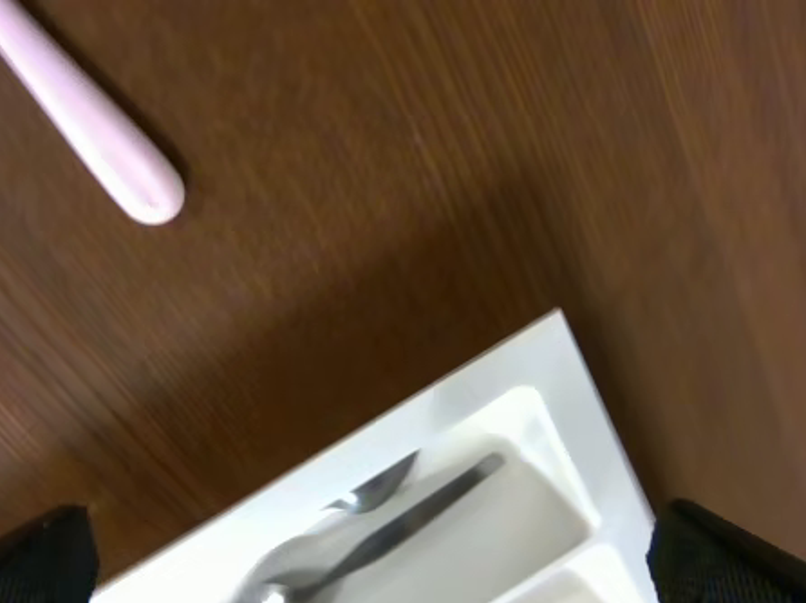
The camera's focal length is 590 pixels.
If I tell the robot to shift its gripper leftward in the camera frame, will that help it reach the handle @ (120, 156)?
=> yes
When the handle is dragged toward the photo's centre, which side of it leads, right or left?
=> right
